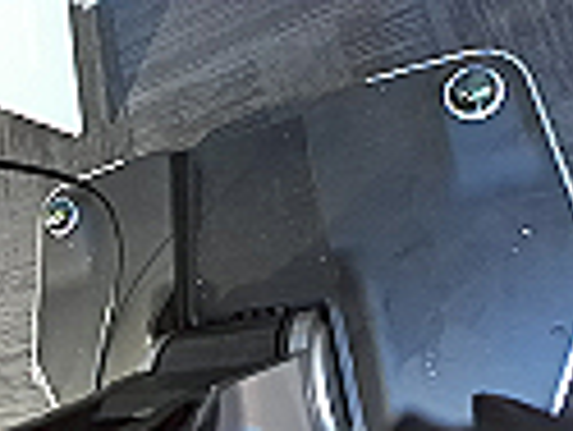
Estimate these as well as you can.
How much more depth does the spot at x=89, y=364 have than the spot at x=378, y=373?
A: 4.7 inches
B: 3.2 inches
Answer:
A: 4.7 inches
How far back from the lens is the spot at x=240, y=254?
A: 9.7 inches
B: 38.0 inches
C: 19.2 inches
Answer:
C: 19.2 inches
please estimate depth for the spot at x=350, y=277
A: 8.5 inches
B: 15.9 inches
C: 4.6 inches
Answer:
B: 15.9 inches
Camera-to-spot at x=433, y=208 range?
A: 24.7 inches
B: 62.5 inches
C: 39.3 inches
D: 15.6 inches
Answer:
D: 15.6 inches
How much distance lies between the spot at x=240, y=254 and the spot at x=309, y=93, point to point?
A: 28.9 inches
B: 15.7 inches
Answer:
B: 15.7 inches
How far is the spot at x=89, y=364 located from the spot at x=433, y=208?
A: 53.8 inches
B: 37.0 inches
C: 25.4 inches
D: 17.5 inches
Answer:
D: 17.5 inches
How far away from the viewer does the spot at x=153, y=103 sit?
A: 15.4 inches
B: 74.6 inches
C: 33.9 inches
Answer:
C: 33.9 inches
Along the viewing direction, how far away is the spot at x=309, y=93?
A: 11.3 inches
B: 18.3 inches
C: 29.8 inches
Answer:
C: 29.8 inches
